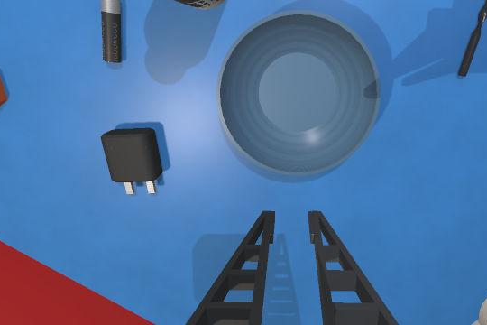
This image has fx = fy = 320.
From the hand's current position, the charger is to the left.
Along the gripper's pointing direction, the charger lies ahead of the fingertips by 14 centimetres.
